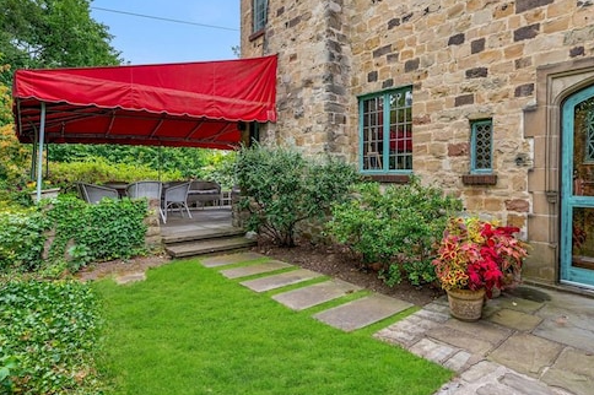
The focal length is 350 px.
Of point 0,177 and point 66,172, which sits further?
point 66,172

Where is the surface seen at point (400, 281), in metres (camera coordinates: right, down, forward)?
(1.38, 1.09, 4.55)

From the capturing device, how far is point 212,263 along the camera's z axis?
5.92m

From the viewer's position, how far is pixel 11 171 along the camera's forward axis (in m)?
8.61

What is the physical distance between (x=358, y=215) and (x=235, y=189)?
3801mm

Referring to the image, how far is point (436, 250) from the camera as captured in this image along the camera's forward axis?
414 centimetres

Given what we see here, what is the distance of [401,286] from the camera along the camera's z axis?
14.8 ft

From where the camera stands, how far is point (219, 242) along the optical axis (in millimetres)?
6902

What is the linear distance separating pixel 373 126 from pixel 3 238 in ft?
17.5

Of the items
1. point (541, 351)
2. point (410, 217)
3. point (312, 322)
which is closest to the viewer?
point (541, 351)

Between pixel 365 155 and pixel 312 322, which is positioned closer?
pixel 312 322

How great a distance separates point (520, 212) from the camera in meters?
4.29

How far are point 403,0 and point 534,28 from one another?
2.31 m

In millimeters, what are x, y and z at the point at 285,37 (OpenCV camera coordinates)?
(-222, -3429, 7359)

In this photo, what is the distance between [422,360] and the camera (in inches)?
108

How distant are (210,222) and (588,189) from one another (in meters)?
7.51

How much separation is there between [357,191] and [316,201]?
29.1 inches

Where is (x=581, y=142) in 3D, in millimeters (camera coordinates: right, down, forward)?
(3428, -658, 3873)

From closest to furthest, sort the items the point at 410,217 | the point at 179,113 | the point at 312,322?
1. the point at 312,322
2. the point at 410,217
3. the point at 179,113

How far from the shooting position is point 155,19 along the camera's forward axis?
1844 centimetres

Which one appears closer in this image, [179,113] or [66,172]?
[179,113]

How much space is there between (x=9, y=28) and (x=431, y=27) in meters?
18.8

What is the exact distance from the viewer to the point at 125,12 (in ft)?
59.4
